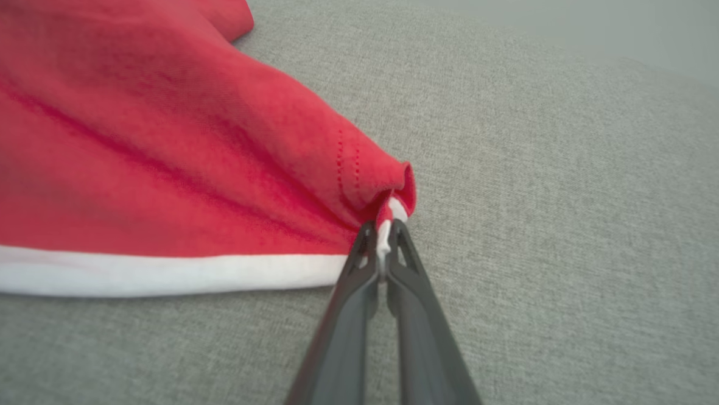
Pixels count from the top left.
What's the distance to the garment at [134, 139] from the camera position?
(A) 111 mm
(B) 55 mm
(A) 111 mm
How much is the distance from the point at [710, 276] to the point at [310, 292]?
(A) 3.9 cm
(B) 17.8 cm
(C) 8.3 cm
(B) 17.8 cm
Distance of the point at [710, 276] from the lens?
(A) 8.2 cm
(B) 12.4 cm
(B) 12.4 cm
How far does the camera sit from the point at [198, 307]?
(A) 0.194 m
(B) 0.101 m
(B) 0.101 m
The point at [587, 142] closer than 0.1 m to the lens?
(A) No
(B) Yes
(A) No
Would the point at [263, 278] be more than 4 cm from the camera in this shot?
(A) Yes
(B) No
(A) Yes
